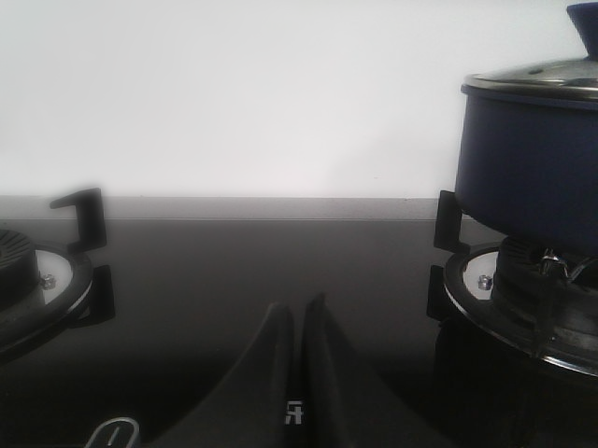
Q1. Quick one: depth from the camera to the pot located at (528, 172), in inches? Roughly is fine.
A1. 10 inches

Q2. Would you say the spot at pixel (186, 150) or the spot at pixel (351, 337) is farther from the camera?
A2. the spot at pixel (186, 150)

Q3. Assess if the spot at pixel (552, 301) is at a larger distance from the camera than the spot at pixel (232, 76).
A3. no

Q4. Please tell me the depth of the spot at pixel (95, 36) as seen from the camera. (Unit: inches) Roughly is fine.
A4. 20 inches

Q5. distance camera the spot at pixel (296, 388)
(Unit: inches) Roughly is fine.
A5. 6 inches

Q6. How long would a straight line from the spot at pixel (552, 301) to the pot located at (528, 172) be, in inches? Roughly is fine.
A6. 3 inches

